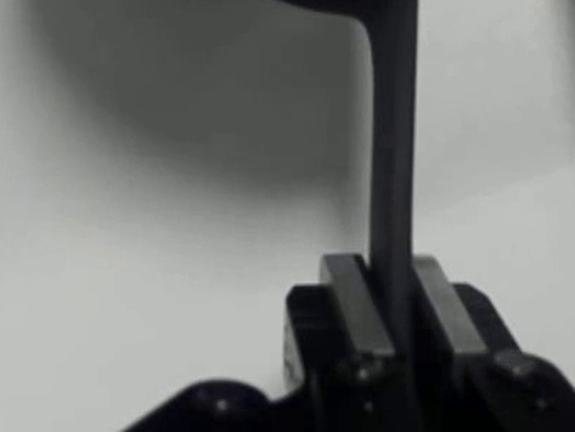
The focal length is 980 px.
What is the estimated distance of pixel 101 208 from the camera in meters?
0.20

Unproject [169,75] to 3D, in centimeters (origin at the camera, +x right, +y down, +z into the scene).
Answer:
(-2.5, -2.9, 20.3)

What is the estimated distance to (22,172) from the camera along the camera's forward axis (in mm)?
205

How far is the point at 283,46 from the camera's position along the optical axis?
200 millimetres

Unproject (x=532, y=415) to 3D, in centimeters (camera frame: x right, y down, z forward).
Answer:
(2.9, 2.4, 12.0)

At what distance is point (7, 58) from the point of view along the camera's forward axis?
20.9 centimetres

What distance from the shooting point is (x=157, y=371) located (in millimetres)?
196

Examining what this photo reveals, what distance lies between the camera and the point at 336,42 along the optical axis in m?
0.20

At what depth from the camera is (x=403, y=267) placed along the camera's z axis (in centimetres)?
16.0

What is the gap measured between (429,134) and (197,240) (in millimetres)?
50

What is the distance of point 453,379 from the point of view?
13.4 centimetres

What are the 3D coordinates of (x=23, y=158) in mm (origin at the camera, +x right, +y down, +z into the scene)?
(-57, -12, 206)

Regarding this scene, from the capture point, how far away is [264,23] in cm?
20.1
